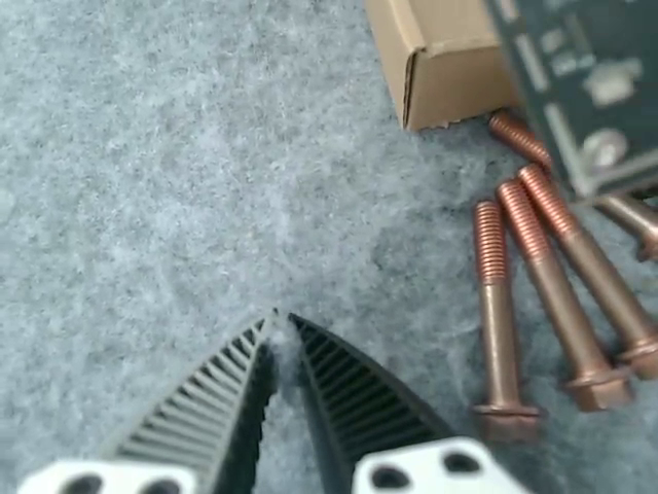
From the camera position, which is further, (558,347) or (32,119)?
(32,119)

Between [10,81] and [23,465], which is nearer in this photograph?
[23,465]

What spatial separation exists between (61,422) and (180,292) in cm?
5.7

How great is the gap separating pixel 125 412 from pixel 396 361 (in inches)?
3.54

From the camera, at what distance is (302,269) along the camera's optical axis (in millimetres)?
158

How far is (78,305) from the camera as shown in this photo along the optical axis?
16.4cm

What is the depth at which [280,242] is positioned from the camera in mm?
162

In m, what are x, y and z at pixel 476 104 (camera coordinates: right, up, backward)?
(0.051, 0.050, -0.161)

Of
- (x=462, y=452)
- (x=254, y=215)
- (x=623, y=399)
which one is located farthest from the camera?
(x=254, y=215)

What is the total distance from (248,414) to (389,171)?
100 millimetres

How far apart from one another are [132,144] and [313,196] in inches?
2.91

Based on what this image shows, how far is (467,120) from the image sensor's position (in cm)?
16.8

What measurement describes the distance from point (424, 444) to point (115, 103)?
0.555 ft

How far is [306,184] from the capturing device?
16.6 cm

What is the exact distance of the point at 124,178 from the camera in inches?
6.88

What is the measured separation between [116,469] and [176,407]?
0.074 feet

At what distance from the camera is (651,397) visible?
13.7 centimetres

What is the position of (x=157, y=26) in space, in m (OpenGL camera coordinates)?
(-0.070, 0.091, -0.190)

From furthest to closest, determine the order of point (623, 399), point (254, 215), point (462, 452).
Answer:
point (254, 215) > point (623, 399) > point (462, 452)

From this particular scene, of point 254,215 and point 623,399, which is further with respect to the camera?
point 254,215

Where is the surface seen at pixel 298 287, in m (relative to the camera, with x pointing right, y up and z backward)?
(-0.010, -0.013, -0.157)

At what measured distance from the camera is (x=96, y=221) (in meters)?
0.17

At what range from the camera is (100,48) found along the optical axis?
0.19 m
